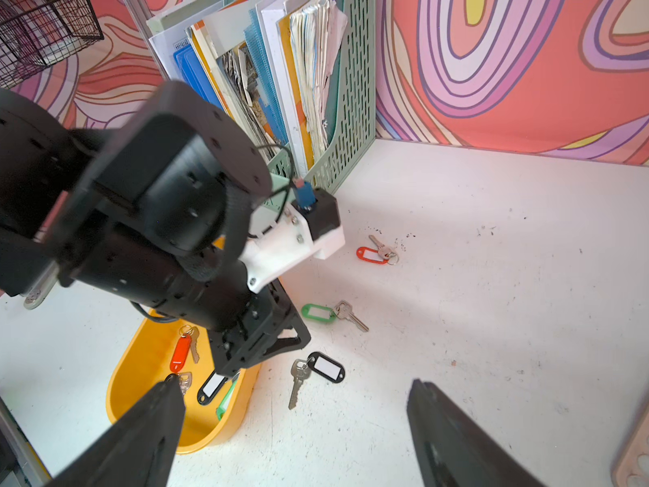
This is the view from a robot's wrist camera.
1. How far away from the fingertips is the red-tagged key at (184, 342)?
approximately 14 in
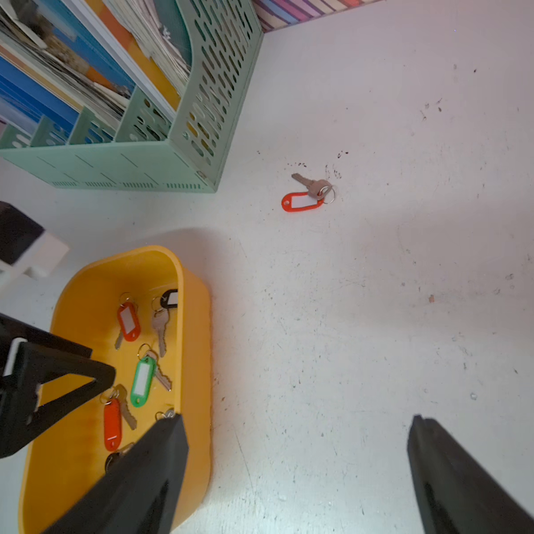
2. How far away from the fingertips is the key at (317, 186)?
approximately 11 in
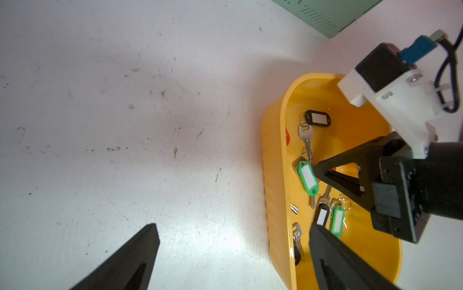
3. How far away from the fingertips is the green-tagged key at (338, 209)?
approximately 9 in
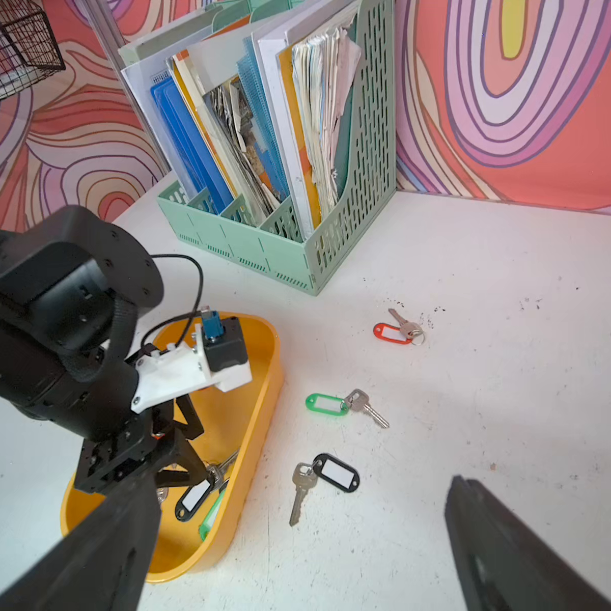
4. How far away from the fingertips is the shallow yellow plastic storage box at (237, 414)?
approximately 13 in
